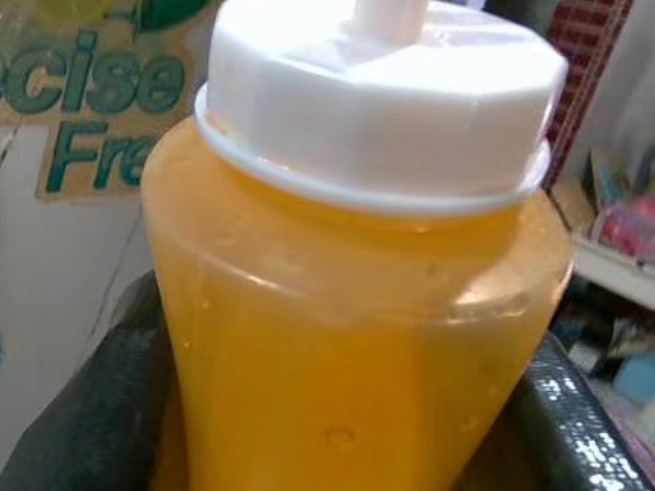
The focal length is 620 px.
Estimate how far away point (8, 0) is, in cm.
26.2
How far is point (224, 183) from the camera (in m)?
0.059
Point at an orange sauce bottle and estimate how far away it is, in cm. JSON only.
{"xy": [348, 367], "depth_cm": 5.6}
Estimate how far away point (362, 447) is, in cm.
6.2
